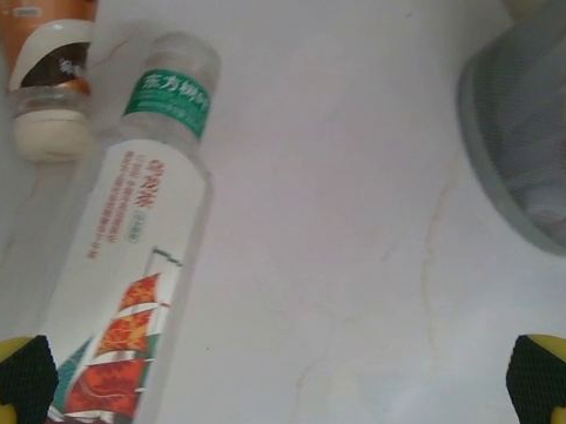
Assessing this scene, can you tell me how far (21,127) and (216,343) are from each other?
0.463ft

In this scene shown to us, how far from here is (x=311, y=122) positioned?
1.030 feet

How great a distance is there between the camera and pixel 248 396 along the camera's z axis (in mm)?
244

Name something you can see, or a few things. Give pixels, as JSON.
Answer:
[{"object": "clear bottle", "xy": [141, 258]}]

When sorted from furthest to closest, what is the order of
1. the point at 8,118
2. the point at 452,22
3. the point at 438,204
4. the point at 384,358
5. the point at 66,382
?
1. the point at 452,22
2. the point at 438,204
3. the point at 384,358
4. the point at 8,118
5. the point at 66,382

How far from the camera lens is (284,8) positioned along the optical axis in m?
0.331

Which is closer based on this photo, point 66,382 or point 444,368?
point 66,382

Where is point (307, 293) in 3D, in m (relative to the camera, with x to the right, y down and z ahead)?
(0.014, 0.048, 0.277)

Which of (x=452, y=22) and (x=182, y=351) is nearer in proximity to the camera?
(x=182, y=351)

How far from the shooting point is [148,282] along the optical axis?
171 millimetres

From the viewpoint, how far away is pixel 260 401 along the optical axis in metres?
0.246

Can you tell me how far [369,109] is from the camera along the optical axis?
34.4 cm

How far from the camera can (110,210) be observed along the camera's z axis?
17.3 centimetres

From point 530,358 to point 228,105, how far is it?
23.3cm

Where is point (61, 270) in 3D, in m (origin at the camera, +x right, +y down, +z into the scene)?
(-0.078, 0.021, 0.161)

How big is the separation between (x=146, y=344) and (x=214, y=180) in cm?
12.1

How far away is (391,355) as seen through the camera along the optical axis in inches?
11.55

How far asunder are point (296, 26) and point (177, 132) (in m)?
0.170
